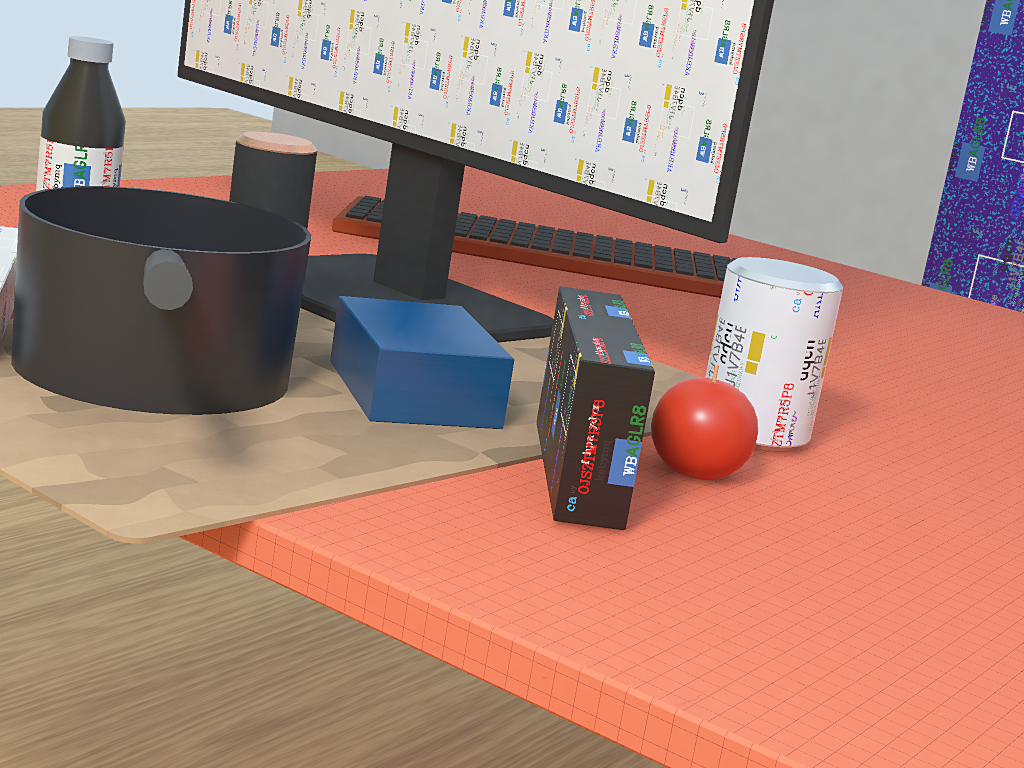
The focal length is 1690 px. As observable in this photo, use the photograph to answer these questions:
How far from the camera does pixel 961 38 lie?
4.636 m

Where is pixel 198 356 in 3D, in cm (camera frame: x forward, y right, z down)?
(94.7, -17.6, -1.5)

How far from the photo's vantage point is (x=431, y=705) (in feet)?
7.230

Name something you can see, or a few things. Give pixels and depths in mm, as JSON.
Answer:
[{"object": "keyboard", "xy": [561, 250], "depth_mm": 1530}, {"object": "box", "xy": [420, 363], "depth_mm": 995}]

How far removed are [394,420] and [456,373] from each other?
0.046 meters

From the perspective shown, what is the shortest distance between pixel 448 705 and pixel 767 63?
3.297m

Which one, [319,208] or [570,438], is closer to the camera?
[570,438]

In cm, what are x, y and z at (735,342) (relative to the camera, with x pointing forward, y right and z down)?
(105.9, 14.0, -2.6)

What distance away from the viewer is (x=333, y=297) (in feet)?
4.060

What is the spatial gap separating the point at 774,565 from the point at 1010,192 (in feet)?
3.312

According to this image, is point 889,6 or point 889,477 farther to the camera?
point 889,6

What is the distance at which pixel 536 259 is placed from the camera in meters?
1.524

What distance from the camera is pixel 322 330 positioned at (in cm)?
118.1

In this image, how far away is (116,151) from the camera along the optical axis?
3.846ft

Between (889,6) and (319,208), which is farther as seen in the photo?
(889,6)

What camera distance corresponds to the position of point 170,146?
6.098 metres

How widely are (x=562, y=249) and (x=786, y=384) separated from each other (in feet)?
1.678

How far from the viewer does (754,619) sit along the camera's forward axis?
0.804 metres
